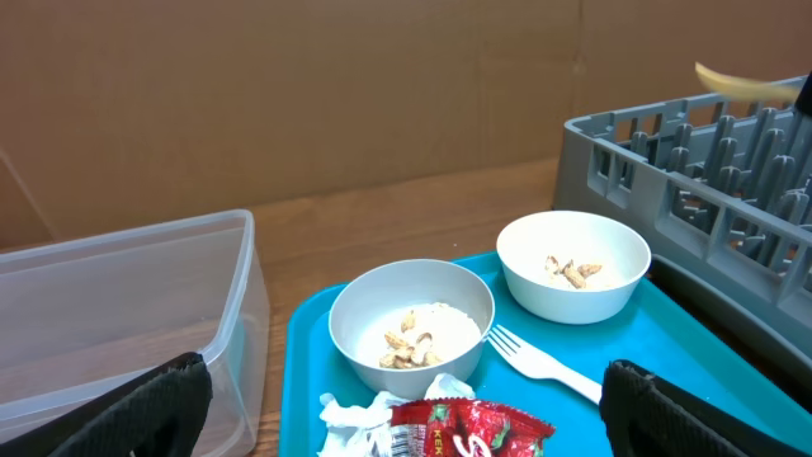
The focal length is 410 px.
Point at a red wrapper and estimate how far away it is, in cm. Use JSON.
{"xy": [429, 420], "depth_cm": 20.0}
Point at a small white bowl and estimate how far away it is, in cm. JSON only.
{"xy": [585, 236], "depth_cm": 38.9}
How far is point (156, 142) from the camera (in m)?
0.555
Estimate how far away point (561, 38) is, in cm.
56.0
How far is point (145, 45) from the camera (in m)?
0.497
